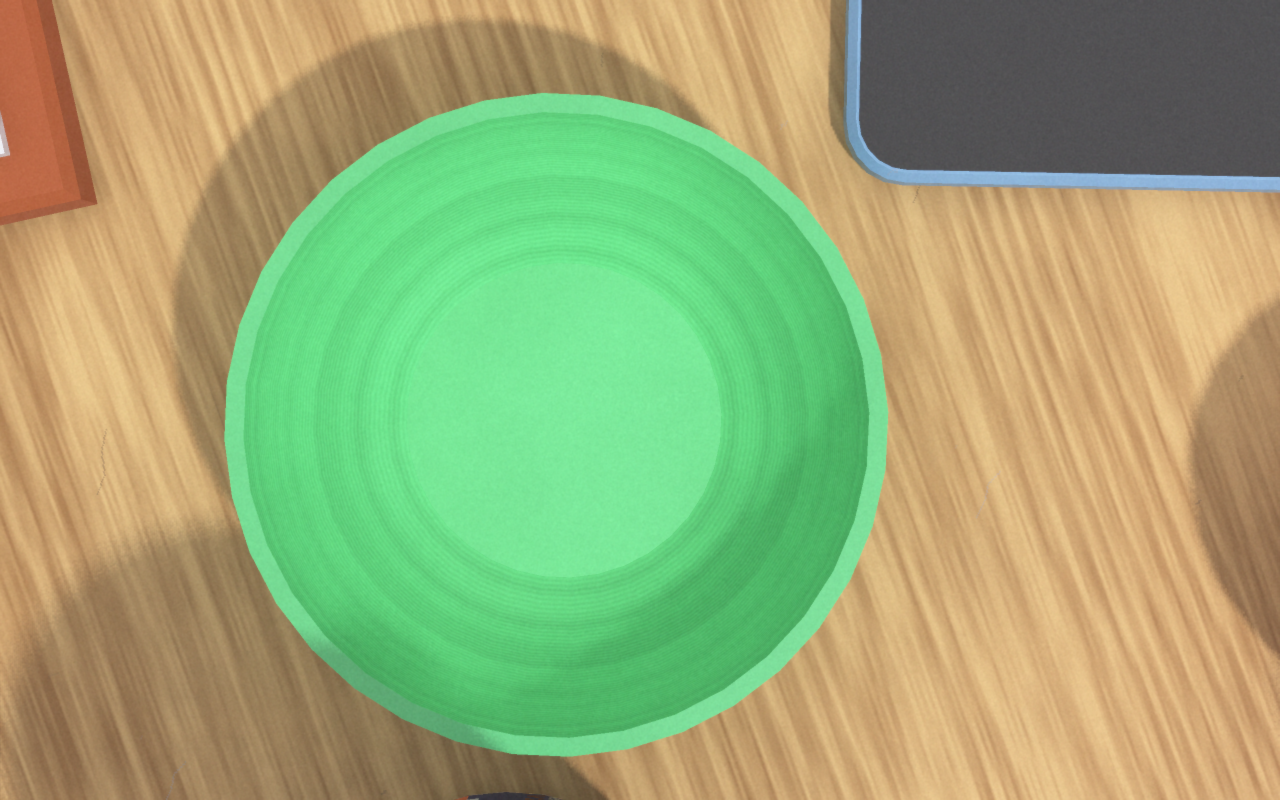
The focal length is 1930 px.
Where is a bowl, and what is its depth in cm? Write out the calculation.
Location: (556, 424)
Endpoints: (233, 353), (879, 496)
Apparent span = sqrt((879 - 233)^2 + (496 - 353)^2) = 662 px
Actual span: about 10.5 cm
Distance = focal length * actual span / apparent span = 1930 * 10.5 / 662 = 30.6 cm
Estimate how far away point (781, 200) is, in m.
0.305
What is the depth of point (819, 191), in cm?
34.0
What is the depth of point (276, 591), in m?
0.306
